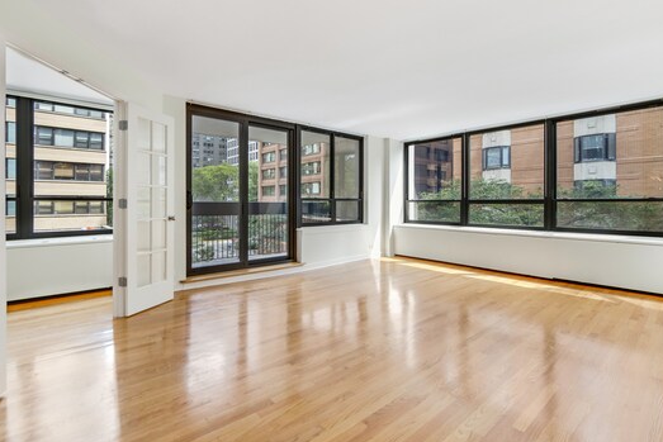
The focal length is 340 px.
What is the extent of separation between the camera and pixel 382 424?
1810 mm

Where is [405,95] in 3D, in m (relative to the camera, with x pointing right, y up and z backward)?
(0.89, 1.53, -4.15)

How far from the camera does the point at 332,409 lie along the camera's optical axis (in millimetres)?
1934

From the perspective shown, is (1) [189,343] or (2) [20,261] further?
(2) [20,261]

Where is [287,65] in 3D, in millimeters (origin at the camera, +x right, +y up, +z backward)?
(-428, 1492, -3221)

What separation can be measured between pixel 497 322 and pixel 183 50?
377 cm

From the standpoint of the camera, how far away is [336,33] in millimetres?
2605

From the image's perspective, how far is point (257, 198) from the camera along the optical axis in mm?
5248

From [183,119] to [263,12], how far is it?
2.40 m

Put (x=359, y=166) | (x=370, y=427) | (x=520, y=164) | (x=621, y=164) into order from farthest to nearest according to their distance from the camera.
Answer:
(x=359, y=166)
(x=520, y=164)
(x=621, y=164)
(x=370, y=427)

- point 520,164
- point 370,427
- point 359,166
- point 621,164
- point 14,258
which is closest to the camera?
point 370,427

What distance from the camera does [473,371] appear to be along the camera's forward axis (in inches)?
93.2

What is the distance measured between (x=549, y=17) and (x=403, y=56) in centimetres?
108

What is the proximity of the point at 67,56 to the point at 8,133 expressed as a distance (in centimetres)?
217

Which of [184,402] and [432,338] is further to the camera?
[432,338]

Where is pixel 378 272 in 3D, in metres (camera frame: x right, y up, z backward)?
(0.74, -0.82, -5.55)

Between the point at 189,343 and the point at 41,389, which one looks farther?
the point at 189,343

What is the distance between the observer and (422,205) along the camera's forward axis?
23.3 feet

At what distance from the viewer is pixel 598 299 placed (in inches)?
161

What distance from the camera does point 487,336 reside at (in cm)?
298

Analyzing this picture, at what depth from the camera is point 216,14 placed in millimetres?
2350

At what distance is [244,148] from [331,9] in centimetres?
295

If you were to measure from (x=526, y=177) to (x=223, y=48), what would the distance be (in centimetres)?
484
